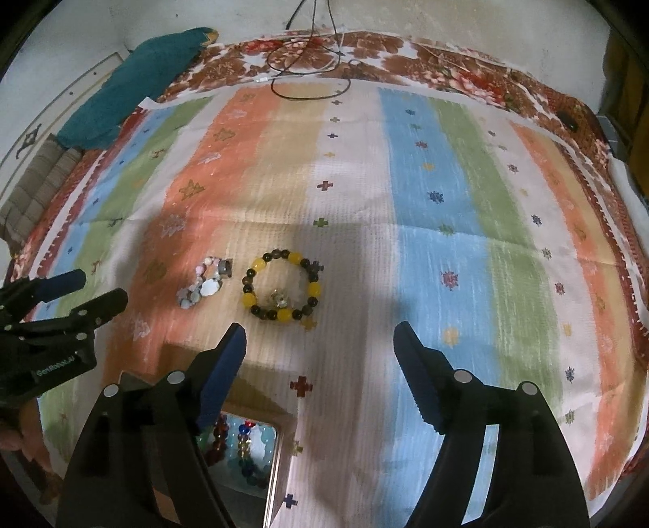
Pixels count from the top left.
Estimate the camera's range to point (309, 217). Answer in inches.

11.0

Between point (351, 142) and point (413, 215), which is at greater depth?

point (351, 142)

Compute the depth of point (370, 149) in camera coordinates. Answer in inches.

13.2

what depth is point (481, 82) at
Answer in inches.

18.6

Which is closer to the camera if you compare point (479, 148) and point (419, 184)?

point (419, 184)

What is the true 3D distance from point (419, 184) to point (351, 142), in inches?

4.9

I'd like to know the distance between point (479, 148) and point (370, 149). Answer in inches.

8.6

